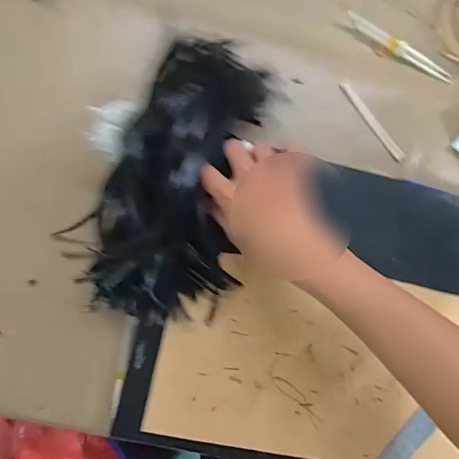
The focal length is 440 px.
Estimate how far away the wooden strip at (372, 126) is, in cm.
48.0
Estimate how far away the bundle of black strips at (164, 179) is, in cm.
41.1
